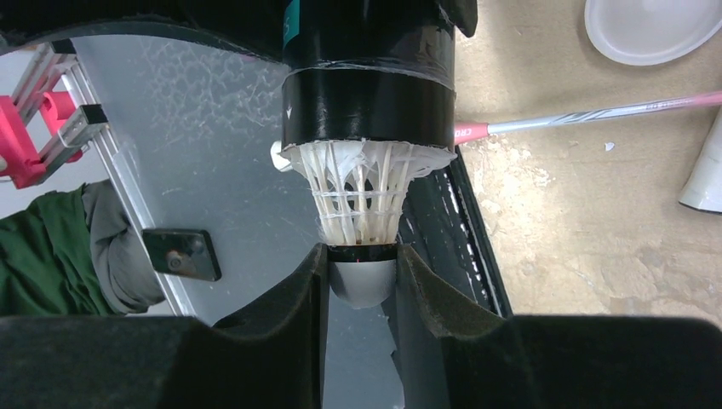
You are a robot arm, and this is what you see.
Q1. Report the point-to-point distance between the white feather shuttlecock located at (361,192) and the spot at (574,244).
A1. 21.4 cm

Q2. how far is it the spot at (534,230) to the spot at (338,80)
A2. 22.3 cm

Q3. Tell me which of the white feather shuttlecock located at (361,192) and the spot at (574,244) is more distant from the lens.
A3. the spot at (574,244)

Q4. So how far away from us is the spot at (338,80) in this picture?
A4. 11.5 cm

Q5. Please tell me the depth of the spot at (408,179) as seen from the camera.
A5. 13.0 cm

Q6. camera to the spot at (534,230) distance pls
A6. 28.2 cm

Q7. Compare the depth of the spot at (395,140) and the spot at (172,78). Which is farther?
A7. the spot at (172,78)

